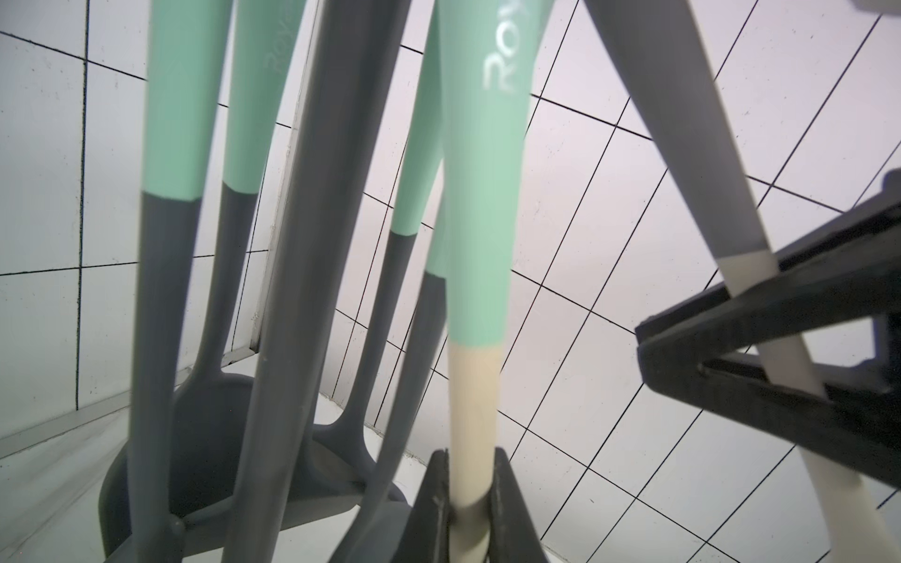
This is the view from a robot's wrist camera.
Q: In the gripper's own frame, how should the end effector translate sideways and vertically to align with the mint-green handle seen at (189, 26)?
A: left by 5.4 centimetres, up by 10.2 centimetres
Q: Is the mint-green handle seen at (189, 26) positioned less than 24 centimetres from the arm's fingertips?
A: yes
